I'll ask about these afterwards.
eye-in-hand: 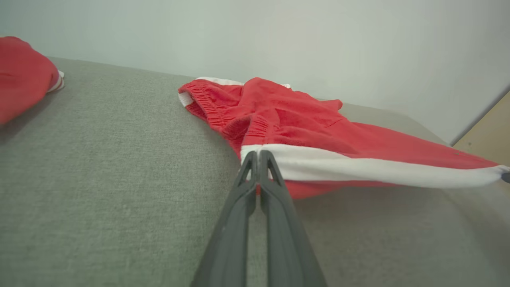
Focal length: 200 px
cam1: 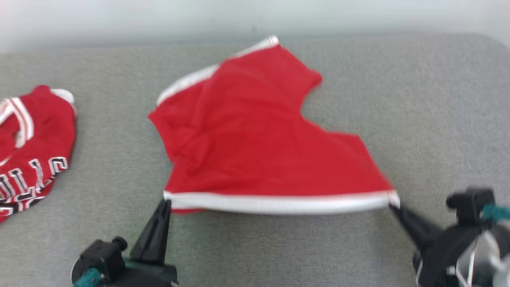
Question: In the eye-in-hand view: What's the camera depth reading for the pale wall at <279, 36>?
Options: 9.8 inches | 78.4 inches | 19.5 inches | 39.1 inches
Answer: 19.5 inches

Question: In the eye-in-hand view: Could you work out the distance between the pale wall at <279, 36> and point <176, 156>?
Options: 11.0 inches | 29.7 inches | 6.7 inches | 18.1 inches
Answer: 18.1 inches

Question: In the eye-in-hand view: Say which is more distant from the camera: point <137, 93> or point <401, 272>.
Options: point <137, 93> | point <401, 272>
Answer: point <137, 93>

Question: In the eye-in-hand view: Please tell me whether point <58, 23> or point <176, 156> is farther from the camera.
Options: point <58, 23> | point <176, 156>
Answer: point <58, 23>

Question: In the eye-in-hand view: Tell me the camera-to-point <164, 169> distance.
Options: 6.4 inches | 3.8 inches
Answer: 6.4 inches

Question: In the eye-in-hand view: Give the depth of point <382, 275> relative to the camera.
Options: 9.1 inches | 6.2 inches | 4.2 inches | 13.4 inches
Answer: 6.2 inches

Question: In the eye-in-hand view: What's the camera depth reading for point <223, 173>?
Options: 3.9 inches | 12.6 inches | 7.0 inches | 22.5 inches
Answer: 7.0 inches

